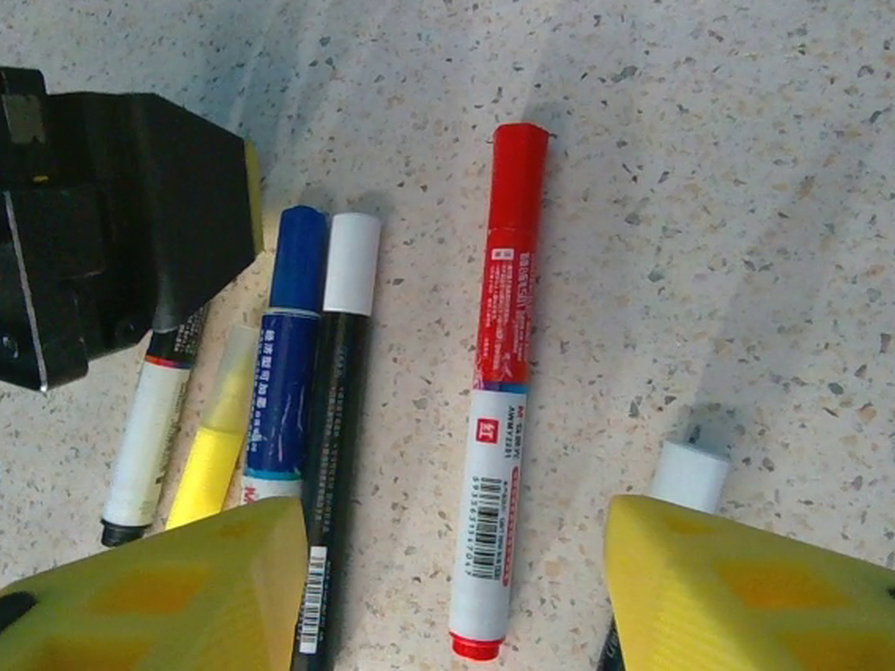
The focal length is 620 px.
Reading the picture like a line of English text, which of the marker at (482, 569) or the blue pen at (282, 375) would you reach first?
The blue pen
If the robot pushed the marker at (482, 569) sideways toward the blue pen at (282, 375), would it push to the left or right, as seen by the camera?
Left
